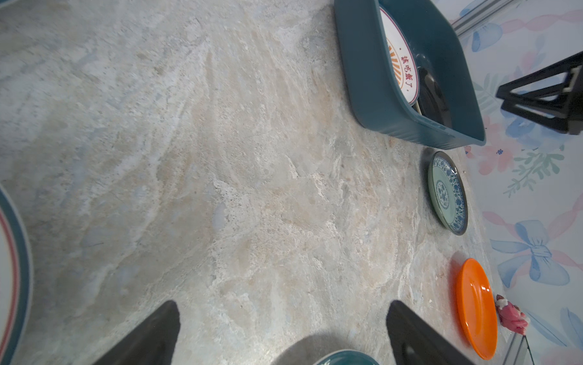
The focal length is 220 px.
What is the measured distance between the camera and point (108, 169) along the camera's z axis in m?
0.134

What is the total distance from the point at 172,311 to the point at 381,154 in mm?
319

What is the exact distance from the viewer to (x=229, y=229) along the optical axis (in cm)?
17.1

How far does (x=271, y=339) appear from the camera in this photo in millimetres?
172

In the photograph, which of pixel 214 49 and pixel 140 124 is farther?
pixel 214 49

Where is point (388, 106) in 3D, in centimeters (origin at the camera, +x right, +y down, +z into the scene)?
(11.4, -8.3, 25.8)

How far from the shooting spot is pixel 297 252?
0.205m

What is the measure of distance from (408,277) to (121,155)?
0.350m

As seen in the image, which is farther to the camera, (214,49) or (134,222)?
(214,49)

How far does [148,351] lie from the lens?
0.072 m

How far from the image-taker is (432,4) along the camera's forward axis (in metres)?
0.402

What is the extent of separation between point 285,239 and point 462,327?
0.362 meters

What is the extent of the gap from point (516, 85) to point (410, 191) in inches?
7.19

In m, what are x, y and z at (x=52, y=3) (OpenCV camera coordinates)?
(-0.151, -0.106, 0.135)

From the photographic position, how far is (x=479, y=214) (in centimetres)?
54.5

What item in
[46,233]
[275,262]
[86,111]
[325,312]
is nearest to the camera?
[46,233]

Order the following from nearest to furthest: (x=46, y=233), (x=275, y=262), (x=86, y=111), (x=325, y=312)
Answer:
(x=46, y=233) → (x=86, y=111) → (x=275, y=262) → (x=325, y=312)

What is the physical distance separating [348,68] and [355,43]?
0.027 meters

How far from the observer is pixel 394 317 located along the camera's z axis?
0.088 metres

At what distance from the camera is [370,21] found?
0.849 feet

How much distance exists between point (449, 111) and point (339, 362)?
1.637 feet

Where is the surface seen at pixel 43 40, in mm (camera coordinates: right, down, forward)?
(-150, -80, 128)
